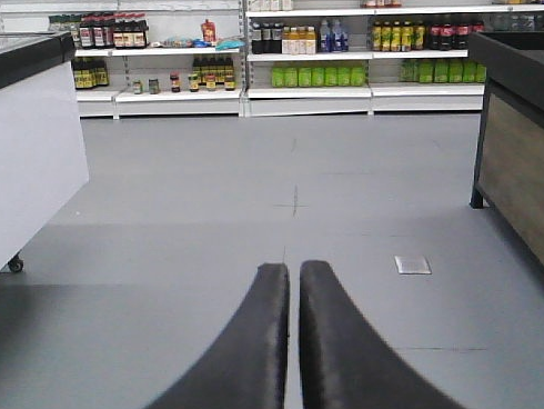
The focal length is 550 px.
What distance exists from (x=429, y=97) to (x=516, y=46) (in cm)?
170.8

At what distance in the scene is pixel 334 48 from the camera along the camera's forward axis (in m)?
3.815

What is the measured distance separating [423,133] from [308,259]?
1.707 metres

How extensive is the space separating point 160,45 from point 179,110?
489 mm

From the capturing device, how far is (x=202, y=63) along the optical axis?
402.1 centimetres

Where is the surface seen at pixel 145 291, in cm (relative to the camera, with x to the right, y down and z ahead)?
(-42.1, 29.1, 188.8)

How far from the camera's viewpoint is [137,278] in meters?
1.964

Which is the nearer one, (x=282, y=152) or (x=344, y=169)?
(x=344, y=169)

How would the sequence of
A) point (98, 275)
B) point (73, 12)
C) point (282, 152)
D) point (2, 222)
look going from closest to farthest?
point (2, 222), point (98, 275), point (282, 152), point (73, 12)

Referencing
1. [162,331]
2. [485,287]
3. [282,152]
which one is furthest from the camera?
[282,152]

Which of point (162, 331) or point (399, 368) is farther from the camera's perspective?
point (162, 331)

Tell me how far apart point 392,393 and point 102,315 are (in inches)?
71.68

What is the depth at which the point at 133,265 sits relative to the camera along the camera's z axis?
2.053 meters

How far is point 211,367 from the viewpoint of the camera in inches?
3.16

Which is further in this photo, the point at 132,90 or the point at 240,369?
the point at 132,90

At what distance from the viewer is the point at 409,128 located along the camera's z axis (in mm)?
3501

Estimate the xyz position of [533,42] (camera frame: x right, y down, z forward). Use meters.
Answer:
(1.008, -0.623, 2.067)

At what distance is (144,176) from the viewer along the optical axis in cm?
287.8

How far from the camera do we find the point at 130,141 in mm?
3450

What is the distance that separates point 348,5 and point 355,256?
2.467m

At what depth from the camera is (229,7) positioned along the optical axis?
393.9 centimetres

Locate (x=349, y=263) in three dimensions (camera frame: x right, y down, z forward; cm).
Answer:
(27.8, 21.5, 199.6)

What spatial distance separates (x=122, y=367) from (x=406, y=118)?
273.8 cm
